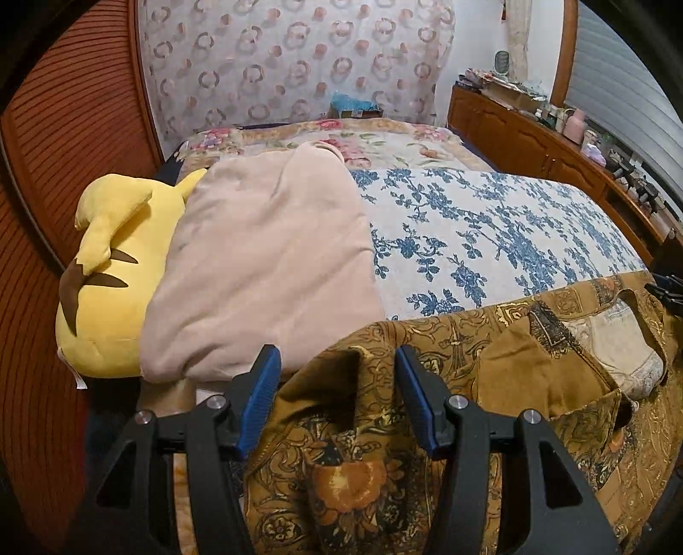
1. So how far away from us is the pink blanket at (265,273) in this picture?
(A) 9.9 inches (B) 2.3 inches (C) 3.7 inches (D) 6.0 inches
D
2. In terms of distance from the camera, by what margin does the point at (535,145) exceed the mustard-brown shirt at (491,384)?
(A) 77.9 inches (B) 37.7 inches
B
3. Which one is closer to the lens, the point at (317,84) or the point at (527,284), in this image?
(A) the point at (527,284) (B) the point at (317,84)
A
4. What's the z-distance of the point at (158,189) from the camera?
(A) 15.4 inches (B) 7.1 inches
A
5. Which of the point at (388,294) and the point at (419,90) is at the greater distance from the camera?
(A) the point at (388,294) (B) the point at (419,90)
B
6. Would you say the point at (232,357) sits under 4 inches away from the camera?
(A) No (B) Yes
A
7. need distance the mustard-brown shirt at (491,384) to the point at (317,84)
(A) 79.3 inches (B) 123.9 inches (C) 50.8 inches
A
